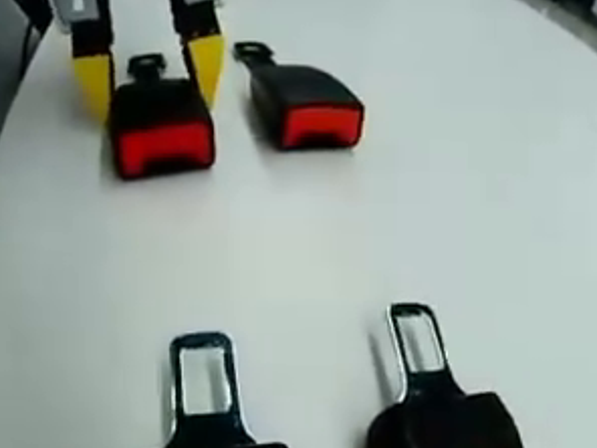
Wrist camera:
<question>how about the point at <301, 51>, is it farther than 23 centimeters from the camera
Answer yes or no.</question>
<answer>yes</answer>
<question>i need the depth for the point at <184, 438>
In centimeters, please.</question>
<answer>11.4 centimeters</answer>
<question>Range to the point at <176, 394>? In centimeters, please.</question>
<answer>13.0 centimeters</answer>
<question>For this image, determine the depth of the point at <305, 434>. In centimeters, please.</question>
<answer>13.6 centimeters</answer>
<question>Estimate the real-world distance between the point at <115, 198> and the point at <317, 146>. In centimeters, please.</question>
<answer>11.5 centimeters</answer>
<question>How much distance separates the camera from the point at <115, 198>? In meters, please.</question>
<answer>0.199 meters</answer>
